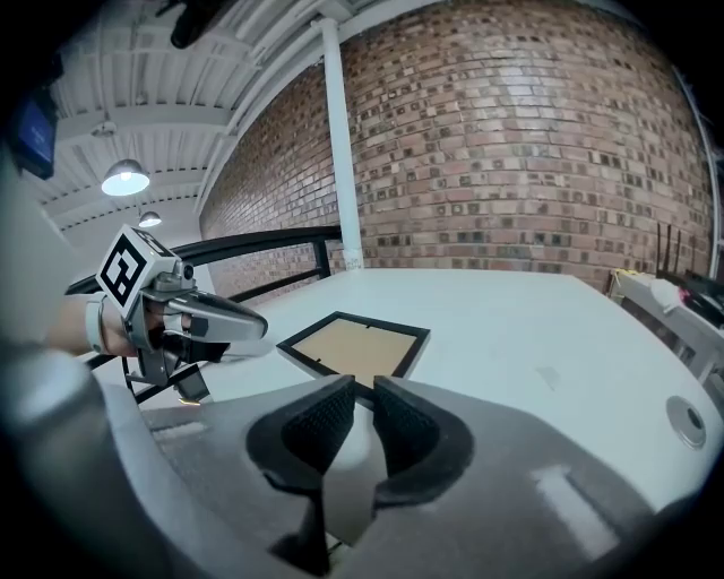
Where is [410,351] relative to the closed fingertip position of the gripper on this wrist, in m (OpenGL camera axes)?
(0.053, -0.008, -0.057)

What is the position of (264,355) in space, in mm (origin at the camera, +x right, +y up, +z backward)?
(-131, -86, -200)

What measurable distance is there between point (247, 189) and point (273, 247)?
1.495m

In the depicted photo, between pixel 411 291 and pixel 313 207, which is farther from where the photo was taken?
pixel 313 207

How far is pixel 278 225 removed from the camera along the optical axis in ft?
4.407

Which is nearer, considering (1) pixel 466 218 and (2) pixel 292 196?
(1) pixel 466 218

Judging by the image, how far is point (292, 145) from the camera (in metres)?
1.000

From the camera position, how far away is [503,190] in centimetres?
51.9

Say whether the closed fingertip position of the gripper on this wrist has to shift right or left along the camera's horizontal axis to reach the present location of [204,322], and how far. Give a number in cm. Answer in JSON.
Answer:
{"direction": "left", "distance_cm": 14.3}

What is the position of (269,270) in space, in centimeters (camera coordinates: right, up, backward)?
(-97.4, 20.2, -165.5)

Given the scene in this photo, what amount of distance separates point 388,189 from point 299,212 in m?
0.715

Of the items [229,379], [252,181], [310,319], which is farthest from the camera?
[252,181]

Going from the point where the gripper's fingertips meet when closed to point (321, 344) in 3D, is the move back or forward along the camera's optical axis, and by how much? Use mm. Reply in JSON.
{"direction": "forward", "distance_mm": 93}

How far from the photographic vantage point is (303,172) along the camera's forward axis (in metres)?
1.027

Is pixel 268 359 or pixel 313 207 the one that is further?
pixel 313 207

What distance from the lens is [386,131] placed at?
67.5 centimetres

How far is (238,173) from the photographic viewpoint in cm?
153.3

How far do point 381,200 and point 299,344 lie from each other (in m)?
0.828

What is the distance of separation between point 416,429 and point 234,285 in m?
3.307

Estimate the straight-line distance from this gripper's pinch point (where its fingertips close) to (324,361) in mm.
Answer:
74

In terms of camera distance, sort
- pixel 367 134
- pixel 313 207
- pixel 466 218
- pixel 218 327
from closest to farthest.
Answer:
pixel 218 327 → pixel 466 218 → pixel 367 134 → pixel 313 207

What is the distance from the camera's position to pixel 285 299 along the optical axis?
0.423 metres

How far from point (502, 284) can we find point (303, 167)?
1308mm

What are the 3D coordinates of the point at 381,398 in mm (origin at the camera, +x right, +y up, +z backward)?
(11, -66, -95)

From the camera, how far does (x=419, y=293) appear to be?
0.356 meters

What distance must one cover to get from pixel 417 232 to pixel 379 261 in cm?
26.4

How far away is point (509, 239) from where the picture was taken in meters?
0.569
